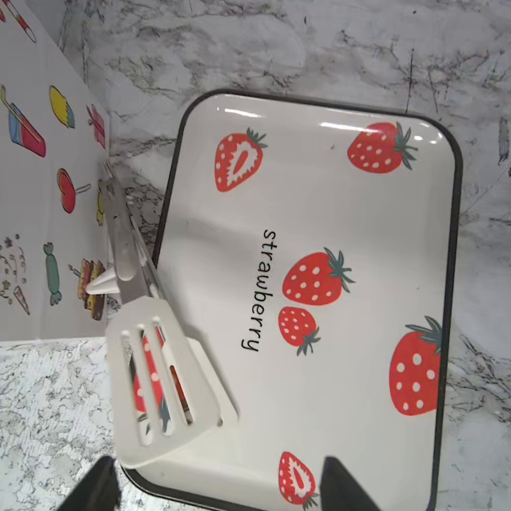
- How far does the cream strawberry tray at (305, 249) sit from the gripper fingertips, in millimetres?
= 256
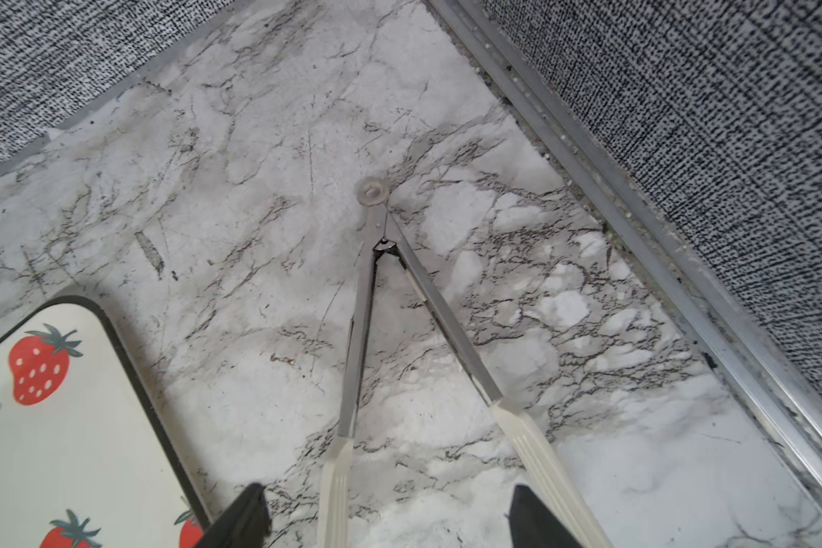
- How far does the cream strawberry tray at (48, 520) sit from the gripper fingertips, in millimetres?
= 305
